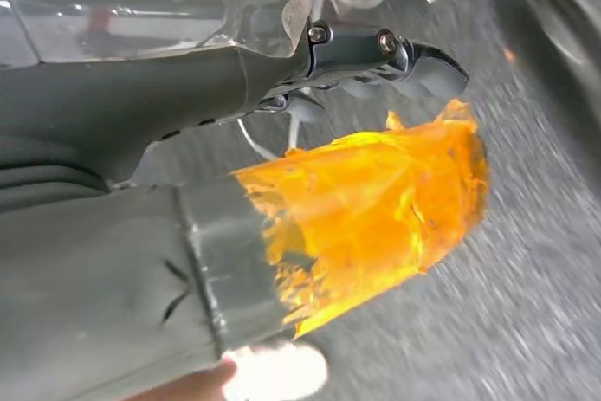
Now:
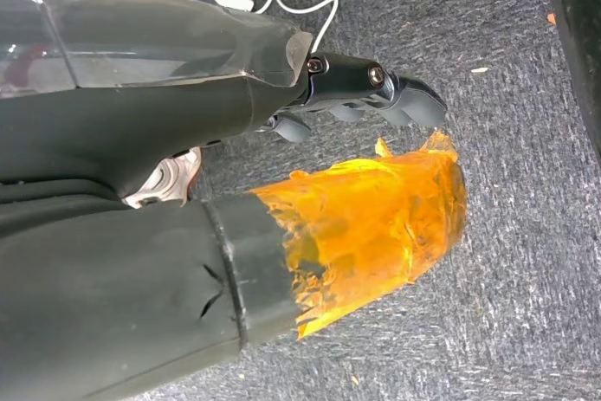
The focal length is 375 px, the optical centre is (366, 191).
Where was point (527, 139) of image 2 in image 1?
[516, 167]
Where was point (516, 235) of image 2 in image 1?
[528, 261]
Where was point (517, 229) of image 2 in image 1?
[528, 255]
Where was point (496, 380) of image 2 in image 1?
out of view
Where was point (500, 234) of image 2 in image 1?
[513, 263]
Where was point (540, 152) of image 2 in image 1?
[532, 177]
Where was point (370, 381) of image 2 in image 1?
out of view
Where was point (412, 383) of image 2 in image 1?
out of view
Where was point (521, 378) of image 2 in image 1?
out of view
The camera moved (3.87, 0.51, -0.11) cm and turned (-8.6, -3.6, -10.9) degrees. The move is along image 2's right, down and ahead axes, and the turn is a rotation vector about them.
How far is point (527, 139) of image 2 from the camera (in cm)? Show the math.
Match in image 1: (516, 167)
Lens distortion: small
With the camera's turn undone = (516, 167) rotated by (8.6, 3.6, 10.9) degrees = (554, 141)
Parallax in x = 554 − 527 = 27 px
Pixels from centre = 554 − 366 = 188 px
Depth = (focal length × move right − pixels from centre × move ahead) / parallax = (375 × 3.87 − 188 × (-0.11)) / 27 = (1451.25 − (-20.68)) / 27 = 1471.93 / 27 = 54.5 cm
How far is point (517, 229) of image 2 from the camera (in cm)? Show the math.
Match in image 1: (528, 255)
Lens distortion: small
With the camera's turn undone = (528, 255) rotated by (8.6, 3.6, 10.9) degrees = (543, 231)
Parallax in x = 543 − 517 = 26 px
Pixels from centre = 543 − 366 = 177 px
Depth = (focal length × move right − pixels from centre × move ahead) / parallax = (375 × 3.87 − 177 × (-0.11)) / 26 = (1451.25 − (-19.47)) / 26 = 1470.72 / 26 = 56.6 cm
